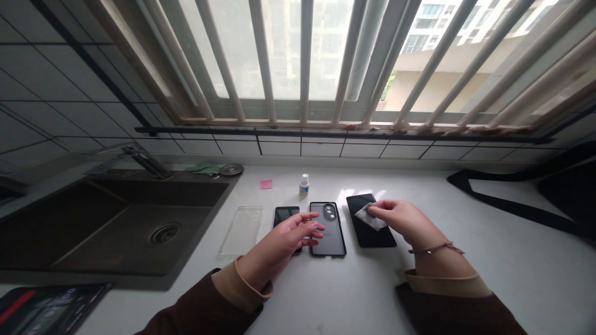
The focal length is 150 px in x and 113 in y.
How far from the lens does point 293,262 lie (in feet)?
1.019

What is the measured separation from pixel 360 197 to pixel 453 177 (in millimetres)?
415

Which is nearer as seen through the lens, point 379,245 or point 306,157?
point 379,245

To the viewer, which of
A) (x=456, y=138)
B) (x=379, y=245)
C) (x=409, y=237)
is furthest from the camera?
(x=456, y=138)

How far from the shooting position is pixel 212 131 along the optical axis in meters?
0.501

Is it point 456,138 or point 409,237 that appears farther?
point 456,138

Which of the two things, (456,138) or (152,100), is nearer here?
(152,100)

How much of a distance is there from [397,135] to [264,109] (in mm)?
439

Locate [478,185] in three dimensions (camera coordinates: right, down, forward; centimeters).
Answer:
(56.3, 7.6, 47.8)

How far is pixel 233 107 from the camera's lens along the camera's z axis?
17.41 inches

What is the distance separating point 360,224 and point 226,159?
1.812 feet

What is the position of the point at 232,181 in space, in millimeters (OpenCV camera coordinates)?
(-243, 62, 518)

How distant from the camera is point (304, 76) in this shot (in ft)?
1.217

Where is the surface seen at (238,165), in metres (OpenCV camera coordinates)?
(-0.246, -0.012, 0.575)

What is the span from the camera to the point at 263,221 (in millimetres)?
393

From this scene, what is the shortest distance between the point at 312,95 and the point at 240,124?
293 mm

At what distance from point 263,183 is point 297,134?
24.9 centimetres

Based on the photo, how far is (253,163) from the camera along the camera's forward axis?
0.577 meters

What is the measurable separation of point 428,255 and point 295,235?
209mm

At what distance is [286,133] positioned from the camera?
49.6 cm

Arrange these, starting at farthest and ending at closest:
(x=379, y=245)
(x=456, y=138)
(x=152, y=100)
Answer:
(x=456, y=138) → (x=152, y=100) → (x=379, y=245)

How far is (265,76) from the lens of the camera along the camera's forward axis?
1.261ft

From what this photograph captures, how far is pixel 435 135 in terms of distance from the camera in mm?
482
